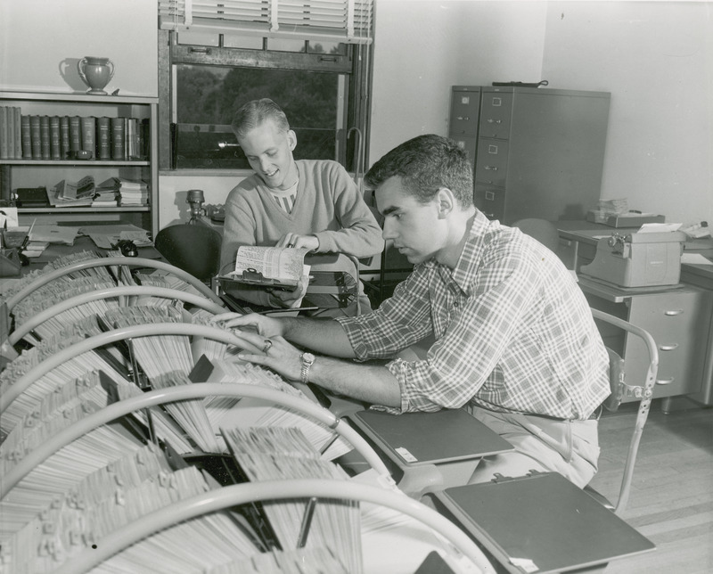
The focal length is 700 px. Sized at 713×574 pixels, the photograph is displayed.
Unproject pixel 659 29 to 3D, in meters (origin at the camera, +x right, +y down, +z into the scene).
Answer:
(1.84, -1.56, 4.23)

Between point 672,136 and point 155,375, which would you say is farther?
point 672,136

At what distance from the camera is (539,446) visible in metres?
1.62

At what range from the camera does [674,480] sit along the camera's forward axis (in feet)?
9.63

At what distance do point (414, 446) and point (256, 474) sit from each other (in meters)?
0.51

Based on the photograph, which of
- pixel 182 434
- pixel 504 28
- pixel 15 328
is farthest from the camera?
pixel 504 28

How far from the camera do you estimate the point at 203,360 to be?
1.14 meters

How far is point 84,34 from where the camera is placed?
467 cm

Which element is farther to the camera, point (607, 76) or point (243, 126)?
point (607, 76)

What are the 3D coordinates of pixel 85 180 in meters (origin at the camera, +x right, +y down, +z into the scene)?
(-1.82, -0.72, 4.68)

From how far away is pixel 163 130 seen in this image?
16.5 feet

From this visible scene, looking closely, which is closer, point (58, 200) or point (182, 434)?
point (182, 434)

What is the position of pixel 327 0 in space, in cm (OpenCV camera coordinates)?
(-21, -210, 511)

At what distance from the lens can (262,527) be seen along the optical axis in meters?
0.80

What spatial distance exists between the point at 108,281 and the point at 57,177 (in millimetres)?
3657

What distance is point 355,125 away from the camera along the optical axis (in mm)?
5414

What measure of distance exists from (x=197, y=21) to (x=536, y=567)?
4738 millimetres

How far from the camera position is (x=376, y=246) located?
2.86 metres

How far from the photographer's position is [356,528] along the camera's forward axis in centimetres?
79

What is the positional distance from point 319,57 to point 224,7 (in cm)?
79

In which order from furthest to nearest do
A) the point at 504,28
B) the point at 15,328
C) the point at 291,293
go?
the point at 504,28 → the point at 291,293 → the point at 15,328

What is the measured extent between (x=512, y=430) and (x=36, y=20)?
172 inches

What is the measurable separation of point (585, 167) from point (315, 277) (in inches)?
116
